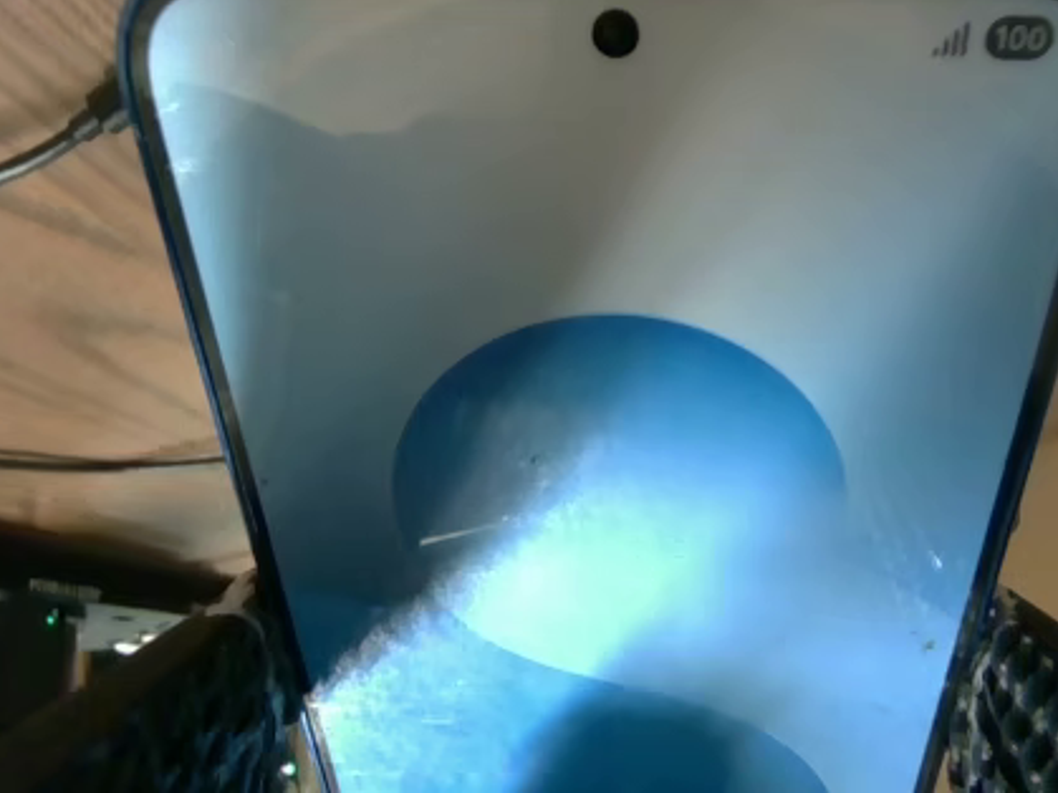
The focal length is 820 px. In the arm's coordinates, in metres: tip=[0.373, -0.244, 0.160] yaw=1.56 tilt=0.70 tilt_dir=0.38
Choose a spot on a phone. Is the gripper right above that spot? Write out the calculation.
Phone: pixel (632, 220)
Spot straight below the gripper: (621, 629)
Gap right in the picture ≈ 0.009 m
Gap up in the picture ≈ 0.041 m
Picture right, in the arm's axes = (cos(yaw), sin(yaw)) = (cos(1.56), sin(1.56)) = (0.011, 1.000)
Picture up, in the arm's axes = (-sin(yaw), cos(yaw)) = (-1.000, 0.011)
Move = gap right × picture right + gap up × picture up = 0.009 × (0.011, 1.000) + 0.041 × (-1.000, 0.011) = (-0.041, 0.009) m
Goal = tip + move = (0.373, -0.244) + (-0.041, 0.009) = (0.332, -0.235) m
Length of the move = √((-0.041)² + 0.009²) = 0.042 m
Lined up (within 0.02 m)? 0.042 ≥ 0.02, so no
